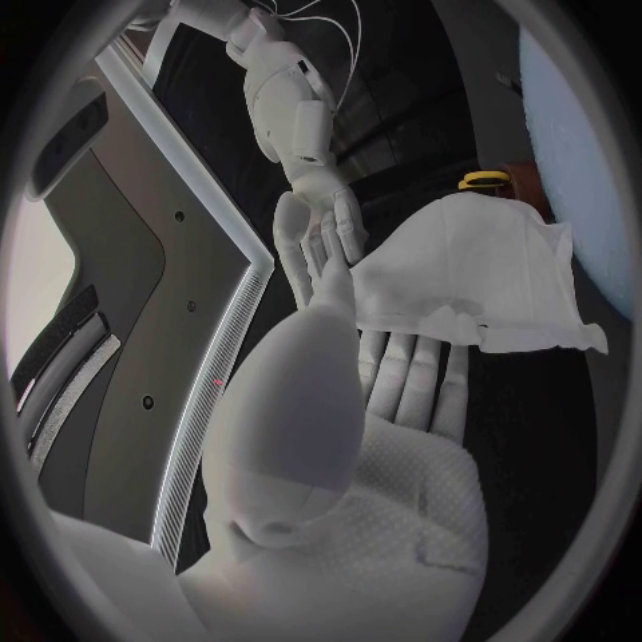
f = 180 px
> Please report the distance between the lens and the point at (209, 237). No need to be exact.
123cm
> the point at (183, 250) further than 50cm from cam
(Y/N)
Y
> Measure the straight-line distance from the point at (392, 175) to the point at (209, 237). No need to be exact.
138cm
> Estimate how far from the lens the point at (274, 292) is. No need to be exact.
147cm
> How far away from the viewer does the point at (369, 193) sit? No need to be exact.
107cm
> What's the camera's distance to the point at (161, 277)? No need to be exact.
96cm
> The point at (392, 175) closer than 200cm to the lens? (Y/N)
Y
